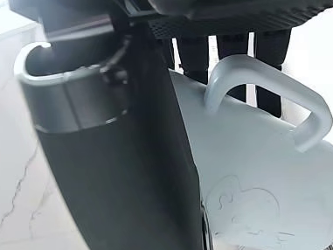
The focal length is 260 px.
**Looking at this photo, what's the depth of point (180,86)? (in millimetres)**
~115 millimetres

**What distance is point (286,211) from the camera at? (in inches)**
~5.1 inches

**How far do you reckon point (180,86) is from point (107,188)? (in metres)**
~0.061 metres

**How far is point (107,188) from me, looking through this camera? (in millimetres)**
~68 millimetres

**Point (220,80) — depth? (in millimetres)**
~107 millimetres

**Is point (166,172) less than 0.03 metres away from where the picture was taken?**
no

